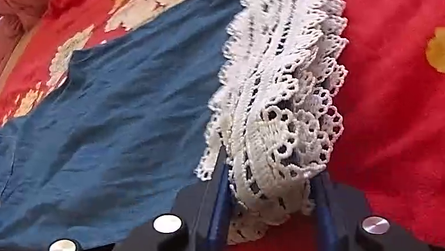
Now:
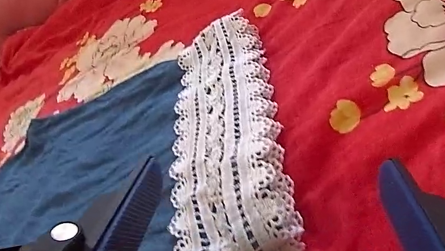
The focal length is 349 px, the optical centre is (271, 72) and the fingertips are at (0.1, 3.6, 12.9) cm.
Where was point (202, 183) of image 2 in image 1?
[248, 113]
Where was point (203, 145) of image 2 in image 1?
[253, 70]
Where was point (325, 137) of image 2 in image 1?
[419, 74]
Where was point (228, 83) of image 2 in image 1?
out of view
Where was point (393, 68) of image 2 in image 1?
out of view
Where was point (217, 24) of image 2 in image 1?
out of view
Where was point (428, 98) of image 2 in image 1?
out of view
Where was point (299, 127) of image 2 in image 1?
[386, 58]
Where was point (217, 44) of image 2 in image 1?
out of view
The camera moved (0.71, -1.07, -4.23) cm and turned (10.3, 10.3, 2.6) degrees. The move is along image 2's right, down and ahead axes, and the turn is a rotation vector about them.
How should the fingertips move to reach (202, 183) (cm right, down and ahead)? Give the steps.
Match in image 1: (248, 113)
Lens distortion: too large to triangulate
Depth by eye ≈ 17.4 cm
Right of the camera ≈ -3.6 cm
Down from the camera ≈ 5.8 cm
Offset = (right, down, depth) − fingertips = (-3.6, 5.8, 17.4) − (0.1, 3.6, 12.9) = (-3.7, 2.2, 4.5) cm
Between the fingers? no
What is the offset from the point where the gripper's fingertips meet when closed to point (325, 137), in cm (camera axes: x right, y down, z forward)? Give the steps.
Match in image 1: (419, 74)
Lens distortion: too large to triangulate
Depth by eye ≈ 18.0 cm
Right of the camera = (x − centre x) × depth ÷ focal length = (325 − 271) × 18.0 ÷ 349 = 2.8 cm
Down from the camera = (y − centre y) × depth ÷ focal length = (137 − 72) × 18.0 ÷ 349 = 3.4 cm
Offset = (right, down, depth) − fingertips = (2.8, 3.4, 18.0) − (0.1, 3.6, 12.9) = (2.7, -0.2, 5.1) cm
Between the fingers? no
